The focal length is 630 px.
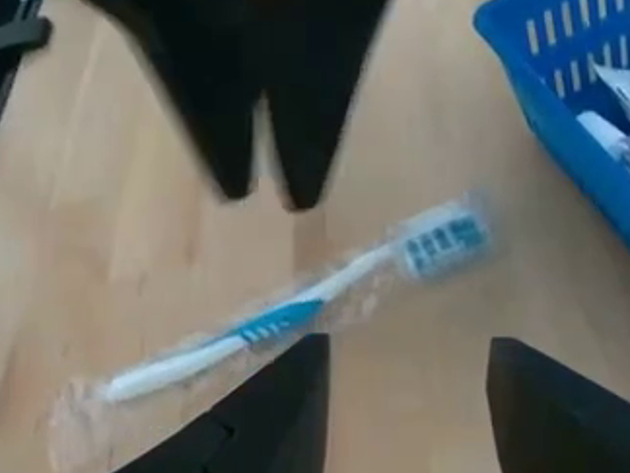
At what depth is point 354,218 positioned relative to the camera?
0.849 ft

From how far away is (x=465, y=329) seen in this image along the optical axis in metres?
0.21

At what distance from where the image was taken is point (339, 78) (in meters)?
0.16

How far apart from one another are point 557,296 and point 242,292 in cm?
12.3

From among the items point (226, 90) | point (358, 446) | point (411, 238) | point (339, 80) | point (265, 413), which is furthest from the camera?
point (411, 238)

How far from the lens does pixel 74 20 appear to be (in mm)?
433

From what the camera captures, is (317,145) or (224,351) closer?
(317,145)

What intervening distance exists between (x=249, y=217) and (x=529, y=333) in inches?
5.17

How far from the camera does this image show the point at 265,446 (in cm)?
6.5

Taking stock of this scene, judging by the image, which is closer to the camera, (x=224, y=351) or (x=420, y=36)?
(x=224, y=351)

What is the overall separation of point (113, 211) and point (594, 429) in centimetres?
28.0

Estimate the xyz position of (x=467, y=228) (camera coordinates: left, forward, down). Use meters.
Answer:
(-0.056, 0.229, -0.003)

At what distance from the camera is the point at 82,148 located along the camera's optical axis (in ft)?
1.15

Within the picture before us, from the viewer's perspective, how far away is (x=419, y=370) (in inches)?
8.40

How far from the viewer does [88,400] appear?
258 millimetres

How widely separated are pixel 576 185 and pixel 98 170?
0.24 metres

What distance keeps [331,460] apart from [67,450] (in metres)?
0.11

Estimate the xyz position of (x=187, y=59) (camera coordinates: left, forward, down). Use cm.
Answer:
(3.4, 17.5, -4.8)

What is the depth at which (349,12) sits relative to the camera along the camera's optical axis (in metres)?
0.15

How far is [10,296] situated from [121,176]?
0.08m

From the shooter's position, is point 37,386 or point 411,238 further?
point 37,386

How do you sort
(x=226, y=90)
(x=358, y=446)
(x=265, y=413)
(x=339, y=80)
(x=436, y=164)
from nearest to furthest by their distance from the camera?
(x=265, y=413) → (x=339, y=80) → (x=226, y=90) → (x=358, y=446) → (x=436, y=164)

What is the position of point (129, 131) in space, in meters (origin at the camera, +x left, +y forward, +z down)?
(0.098, 0.345, -0.056)
